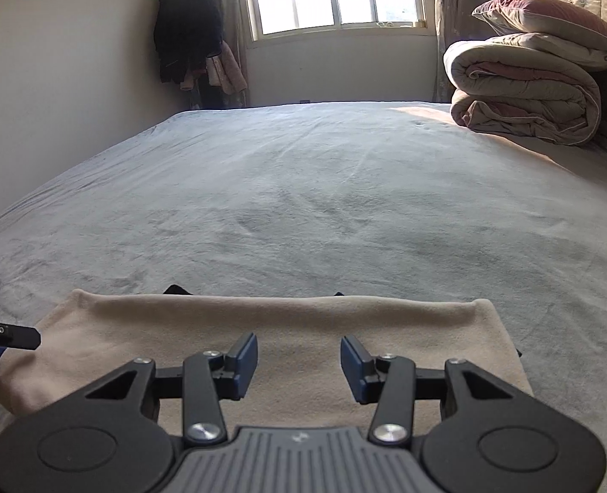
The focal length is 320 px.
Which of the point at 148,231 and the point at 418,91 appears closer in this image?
the point at 148,231

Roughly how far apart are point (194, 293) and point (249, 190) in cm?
25.0

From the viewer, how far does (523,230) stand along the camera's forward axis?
0.33m

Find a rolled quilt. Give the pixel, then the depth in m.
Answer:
(521,95), 0.687 m

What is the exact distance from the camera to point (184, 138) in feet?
3.50

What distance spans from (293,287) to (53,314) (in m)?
0.26

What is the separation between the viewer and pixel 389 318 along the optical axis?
212 millimetres

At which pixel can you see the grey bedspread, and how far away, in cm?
[317, 185], 49.6 cm

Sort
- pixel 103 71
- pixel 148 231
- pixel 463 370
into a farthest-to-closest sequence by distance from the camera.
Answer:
pixel 103 71
pixel 148 231
pixel 463 370

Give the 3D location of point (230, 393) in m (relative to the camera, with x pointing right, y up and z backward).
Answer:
(-0.023, -0.047, -0.092)

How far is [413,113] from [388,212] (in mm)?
822

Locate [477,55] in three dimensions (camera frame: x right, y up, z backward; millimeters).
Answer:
(494, 553, -684)

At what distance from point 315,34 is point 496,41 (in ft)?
5.48

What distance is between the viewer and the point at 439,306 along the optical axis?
0.21 metres

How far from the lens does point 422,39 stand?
1879mm

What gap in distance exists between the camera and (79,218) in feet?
1.75

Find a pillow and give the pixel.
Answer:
[552,19]

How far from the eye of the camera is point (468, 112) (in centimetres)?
79.7

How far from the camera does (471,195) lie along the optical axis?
415 mm

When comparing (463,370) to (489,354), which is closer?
(463,370)

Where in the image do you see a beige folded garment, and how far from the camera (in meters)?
(278,330), 0.215 meters
